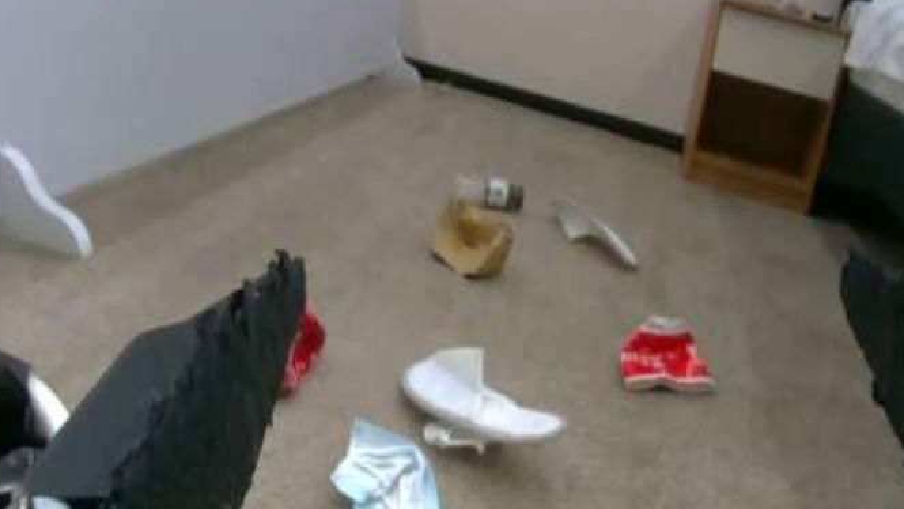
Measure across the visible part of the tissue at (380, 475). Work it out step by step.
True size ≈ 12.0 cm
Endpoints: (331, 475), (437, 475)
Apparent size = 437 − 331 = 106 px
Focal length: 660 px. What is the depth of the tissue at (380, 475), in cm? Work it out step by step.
Distance from the camera = focal length × true size / apparent size = 660 × 12.0 / 106 = 74.7 cm
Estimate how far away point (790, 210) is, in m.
2.067
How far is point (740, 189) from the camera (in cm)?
212.3
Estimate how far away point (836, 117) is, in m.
2.021
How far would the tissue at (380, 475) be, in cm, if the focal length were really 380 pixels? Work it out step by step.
Distance from the camera = focal length × true size / apparent size = 380 × 12.0 / 106 = 43.0 cm
